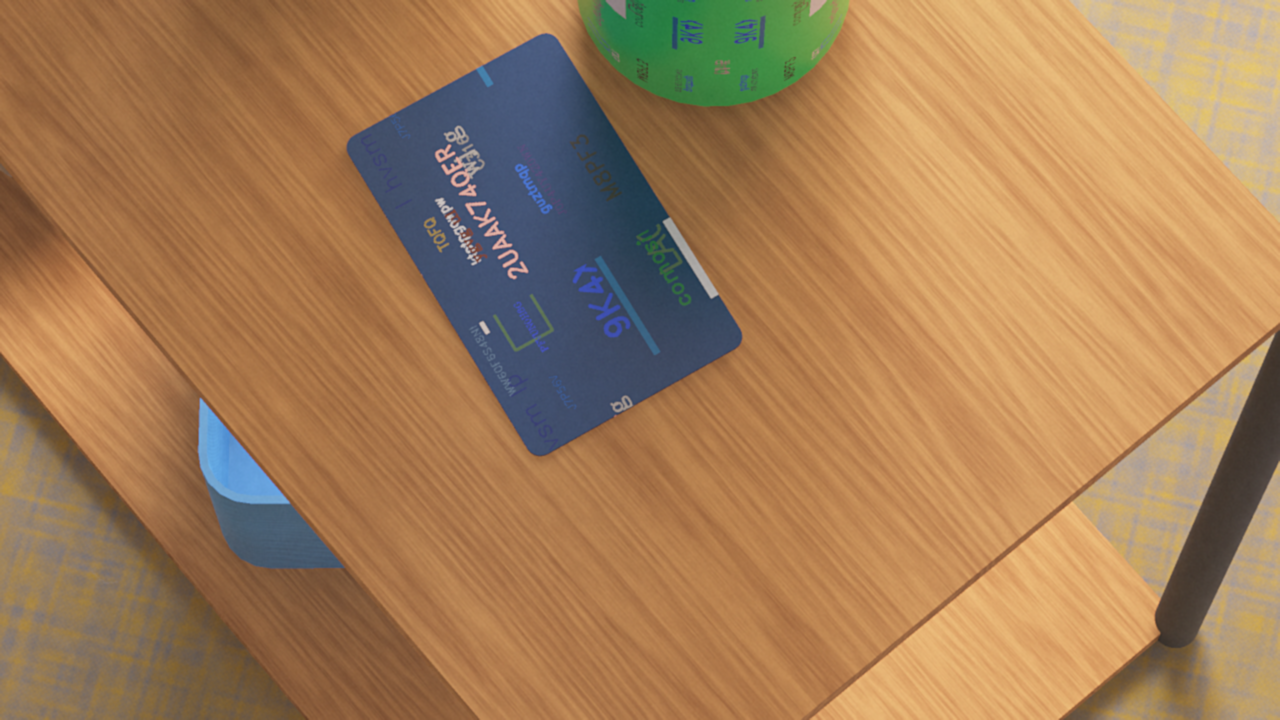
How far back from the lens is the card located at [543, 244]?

~963 mm

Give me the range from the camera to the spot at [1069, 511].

~1246 mm

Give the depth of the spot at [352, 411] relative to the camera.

~951 mm

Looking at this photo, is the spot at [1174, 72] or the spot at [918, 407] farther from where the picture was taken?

the spot at [1174, 72]

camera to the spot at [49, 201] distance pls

~967 mm

